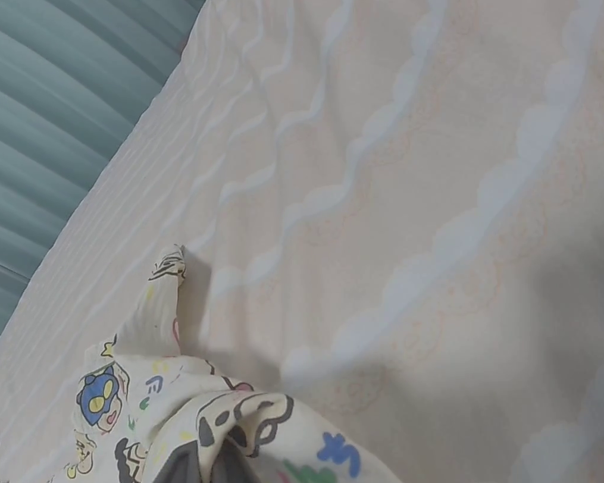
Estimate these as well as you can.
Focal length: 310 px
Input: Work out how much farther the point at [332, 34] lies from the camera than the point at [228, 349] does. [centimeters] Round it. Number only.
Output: 6
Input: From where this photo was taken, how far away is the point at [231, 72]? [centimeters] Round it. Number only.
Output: 39
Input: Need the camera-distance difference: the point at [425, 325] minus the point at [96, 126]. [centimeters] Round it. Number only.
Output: -97
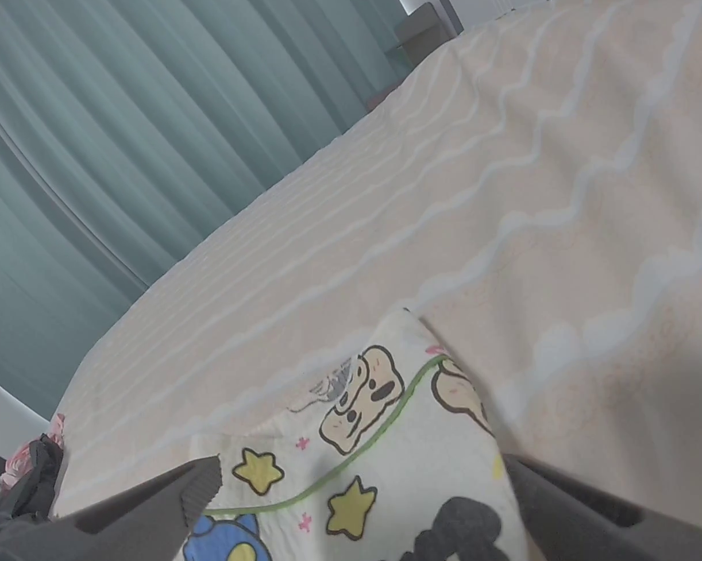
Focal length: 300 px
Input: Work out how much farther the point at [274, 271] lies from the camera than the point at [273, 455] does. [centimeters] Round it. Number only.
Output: 22
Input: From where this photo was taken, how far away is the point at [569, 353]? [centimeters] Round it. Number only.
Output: 9
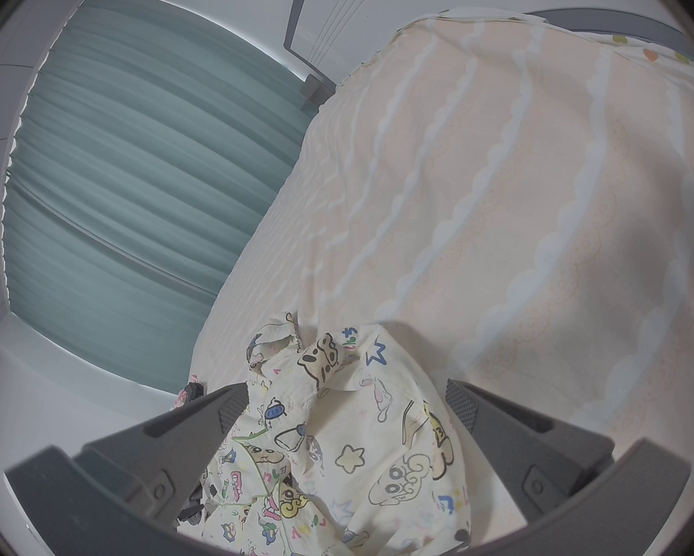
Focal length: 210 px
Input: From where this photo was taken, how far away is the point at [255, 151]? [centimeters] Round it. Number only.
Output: 122
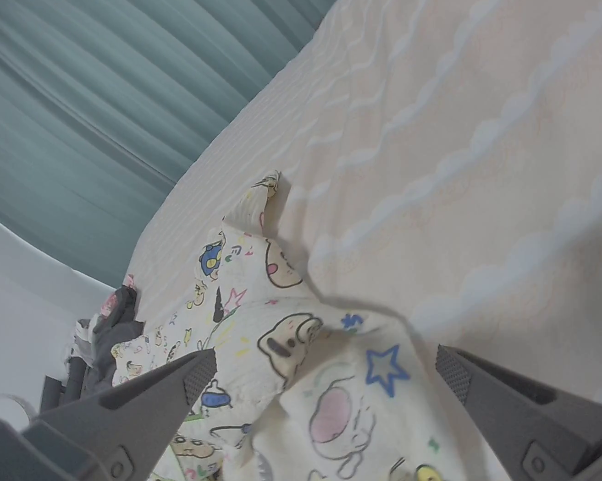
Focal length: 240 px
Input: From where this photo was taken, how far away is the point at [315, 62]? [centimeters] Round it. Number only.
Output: 47
